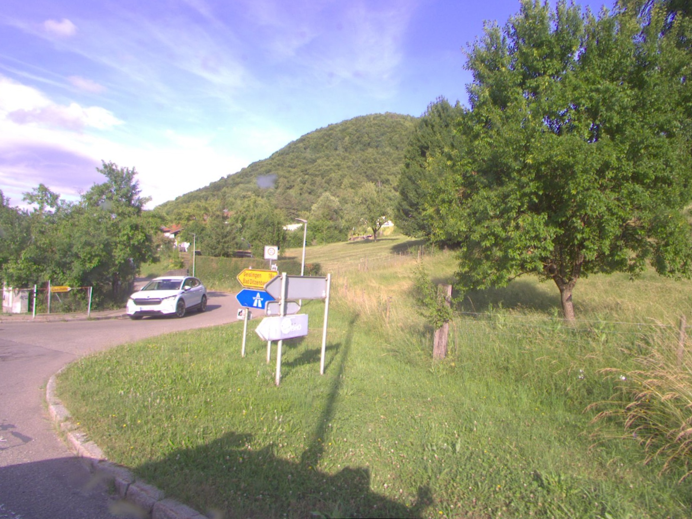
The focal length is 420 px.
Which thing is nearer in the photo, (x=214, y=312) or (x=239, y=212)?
(x=214, y=312)

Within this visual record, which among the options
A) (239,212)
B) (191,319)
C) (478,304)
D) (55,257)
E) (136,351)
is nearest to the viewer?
(136,351)

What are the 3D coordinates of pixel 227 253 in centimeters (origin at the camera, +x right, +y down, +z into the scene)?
(-1213, -57, 4445)

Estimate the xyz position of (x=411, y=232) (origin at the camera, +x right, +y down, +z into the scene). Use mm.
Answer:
(5547, -2228, 35633)

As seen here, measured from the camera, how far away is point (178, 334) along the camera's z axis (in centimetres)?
1078

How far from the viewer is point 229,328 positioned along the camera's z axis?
40.4 ft

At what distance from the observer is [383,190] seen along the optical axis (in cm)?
6338

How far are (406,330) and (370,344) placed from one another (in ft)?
3.30

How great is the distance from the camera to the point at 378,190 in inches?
2535

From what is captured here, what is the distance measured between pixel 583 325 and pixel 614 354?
3.66 metres

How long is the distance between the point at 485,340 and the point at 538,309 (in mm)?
4453

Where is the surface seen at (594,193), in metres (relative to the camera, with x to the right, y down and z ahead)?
(5.10, -1.31, 8.44)

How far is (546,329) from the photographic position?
882 cm

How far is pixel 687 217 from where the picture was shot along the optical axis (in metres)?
7.37

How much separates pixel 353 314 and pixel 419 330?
517 centimetres

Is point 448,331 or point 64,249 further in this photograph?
point 64,249

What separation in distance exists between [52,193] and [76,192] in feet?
3.32

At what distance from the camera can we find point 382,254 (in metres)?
43.2

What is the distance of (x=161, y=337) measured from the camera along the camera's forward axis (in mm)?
10018

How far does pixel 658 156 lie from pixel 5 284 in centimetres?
2309

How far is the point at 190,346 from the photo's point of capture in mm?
8798

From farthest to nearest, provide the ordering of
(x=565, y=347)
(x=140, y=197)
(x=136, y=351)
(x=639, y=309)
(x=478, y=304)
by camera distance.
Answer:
1. (x=140, y=197)
2. (x=478, y=304)
3. (x=639, y=309)
4. (x=136, y=351)
5. (x=565, y=347)
